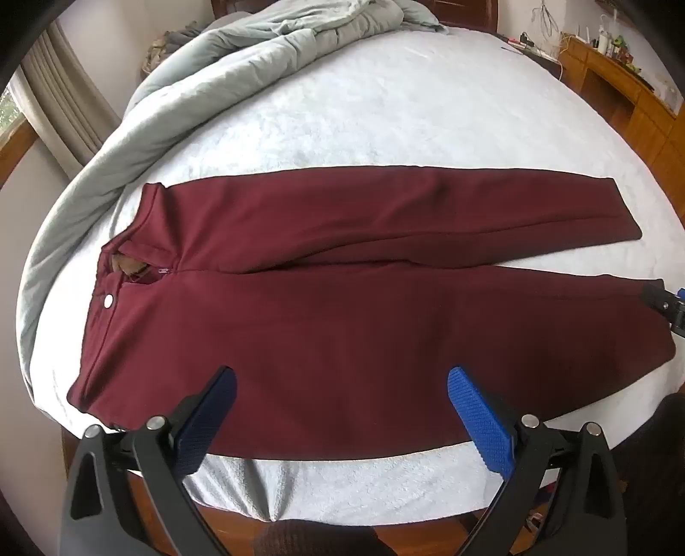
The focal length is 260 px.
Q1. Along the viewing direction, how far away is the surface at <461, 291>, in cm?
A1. The surface at <461, 291> lies at roughly 22.5 cm from the camera.

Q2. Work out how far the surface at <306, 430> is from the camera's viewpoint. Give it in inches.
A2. The distance from the camera to the surface at <306, 430> is 7.2 in.

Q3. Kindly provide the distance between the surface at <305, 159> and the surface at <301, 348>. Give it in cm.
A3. Measured point to point, the surface at <305, 159> and the surface at <301, 348> are 27.3 cm apart.

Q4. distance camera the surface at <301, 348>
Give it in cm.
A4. The distance from the camera to the surface at <301, 348> is 21.2 cm.

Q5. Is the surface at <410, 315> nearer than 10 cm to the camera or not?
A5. no

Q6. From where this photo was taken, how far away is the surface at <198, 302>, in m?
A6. From where the picture was taken, the surface at <198, 302> is about 0.230 m away.

